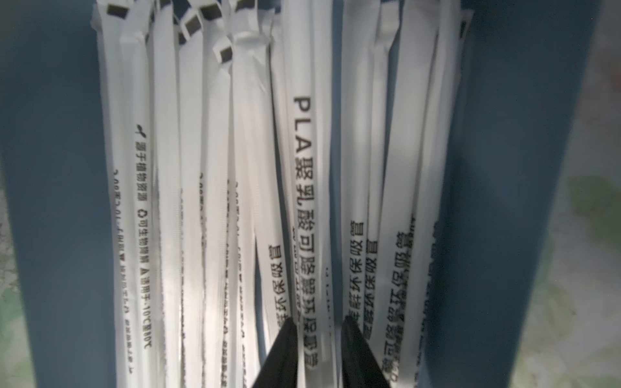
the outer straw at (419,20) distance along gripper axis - 3.7 cm
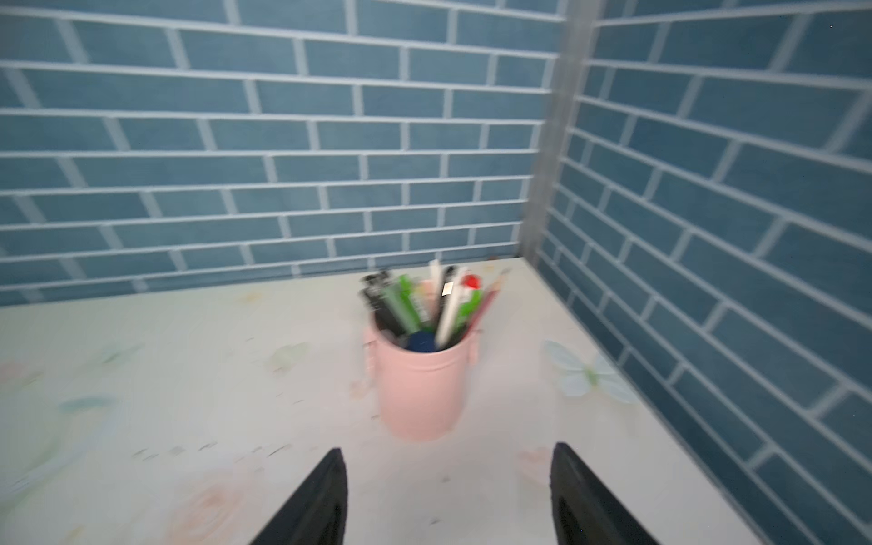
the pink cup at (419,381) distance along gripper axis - 13.6 cm
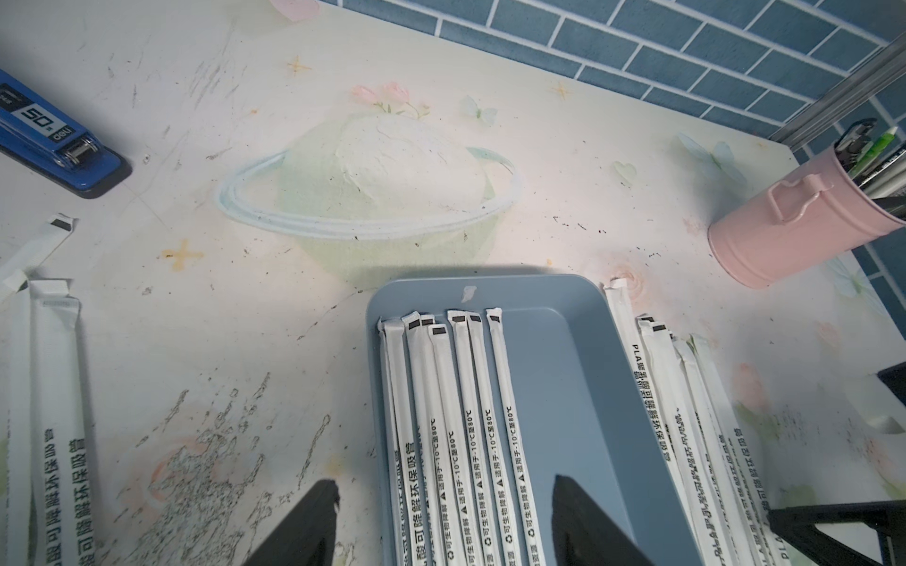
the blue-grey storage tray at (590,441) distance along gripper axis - 10.9 cm
